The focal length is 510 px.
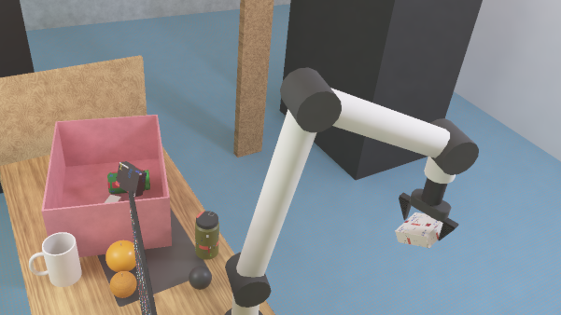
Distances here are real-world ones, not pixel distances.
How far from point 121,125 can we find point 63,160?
8.27 inches

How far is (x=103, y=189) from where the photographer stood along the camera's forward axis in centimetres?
150.4

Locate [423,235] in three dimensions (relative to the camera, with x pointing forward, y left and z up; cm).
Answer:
(109.2, -30.0, -16.4)

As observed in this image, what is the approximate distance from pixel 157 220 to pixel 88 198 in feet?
1.014

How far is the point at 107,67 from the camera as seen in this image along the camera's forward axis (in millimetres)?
1657

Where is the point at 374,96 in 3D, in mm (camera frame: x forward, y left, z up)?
(2478, -456, 297)

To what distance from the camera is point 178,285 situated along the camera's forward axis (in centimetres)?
125.0

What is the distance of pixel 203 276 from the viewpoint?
1216 millimetres

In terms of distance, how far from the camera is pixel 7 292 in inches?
78.34

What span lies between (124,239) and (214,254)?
0.768 feet

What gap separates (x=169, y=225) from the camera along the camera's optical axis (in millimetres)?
1307

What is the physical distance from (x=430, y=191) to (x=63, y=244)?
869mm

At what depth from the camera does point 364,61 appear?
2.470m

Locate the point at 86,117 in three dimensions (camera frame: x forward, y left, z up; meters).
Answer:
(1.716, 0.671, 0.137)

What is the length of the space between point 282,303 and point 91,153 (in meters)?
0.995

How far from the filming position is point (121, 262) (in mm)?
1220

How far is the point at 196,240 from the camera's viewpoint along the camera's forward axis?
129.7cm

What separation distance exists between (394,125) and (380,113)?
3.6 cm
